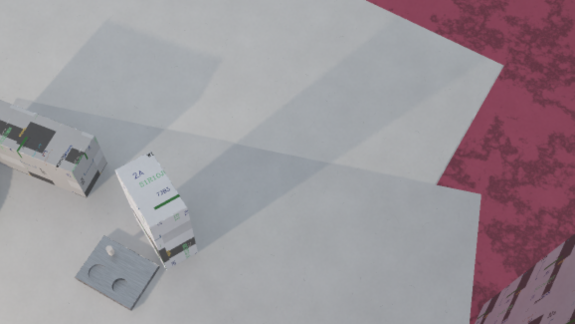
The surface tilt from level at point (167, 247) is 90°.
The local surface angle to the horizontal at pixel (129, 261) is 0°.
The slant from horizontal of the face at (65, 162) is 1°.
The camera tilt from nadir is 29°.
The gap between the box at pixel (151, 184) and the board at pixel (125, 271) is 0.2 in.
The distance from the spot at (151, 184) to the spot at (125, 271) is 5.5 in.
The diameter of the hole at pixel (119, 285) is 0.7 in.
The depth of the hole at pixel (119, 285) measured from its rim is 0.3 in.
